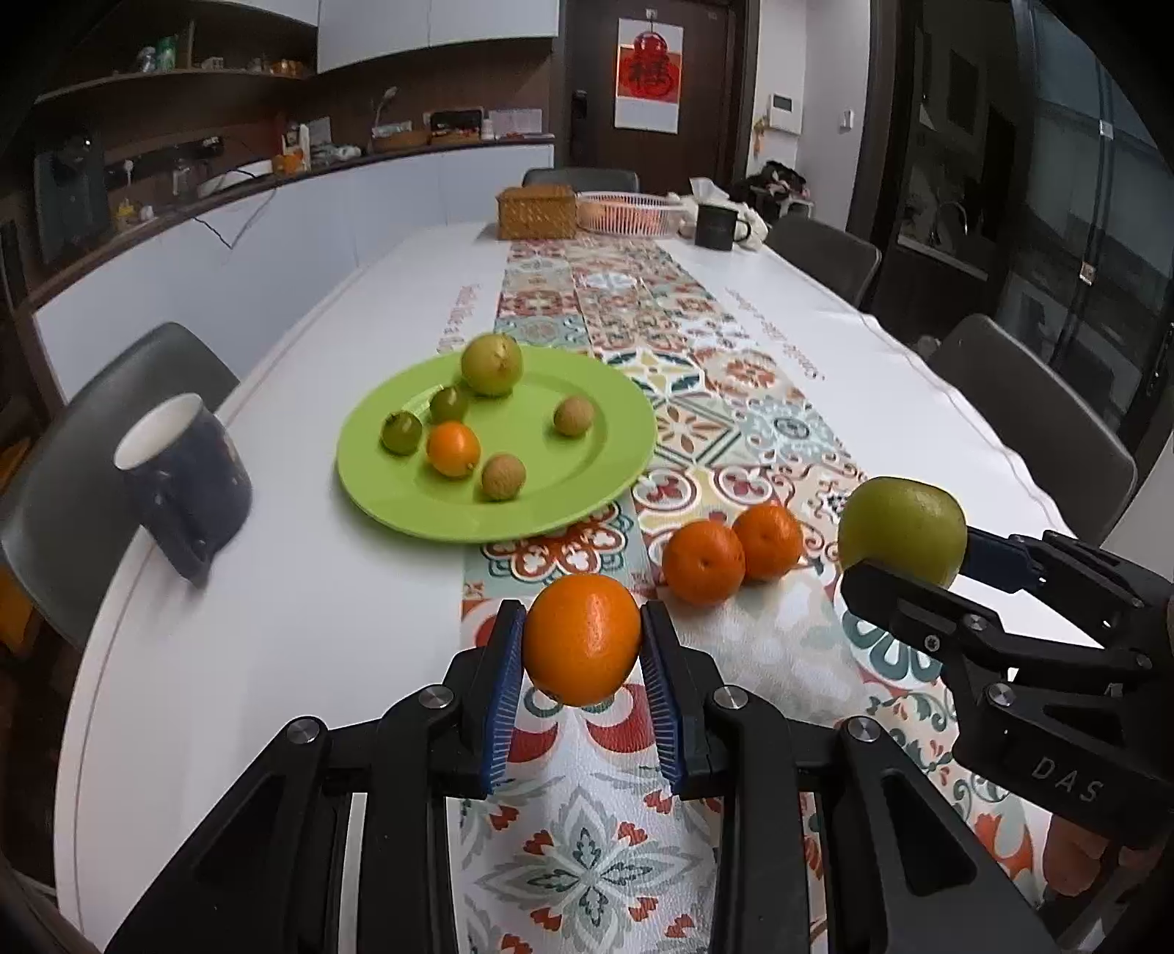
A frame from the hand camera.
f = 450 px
Were the wrist camera rolled upside down about its lens axis, would the black mug show up to the right or left of the green apple?
=> Left
If this image were mirrored left-to-right, would the black mug then be to the left or right of the green apple?
=> Left
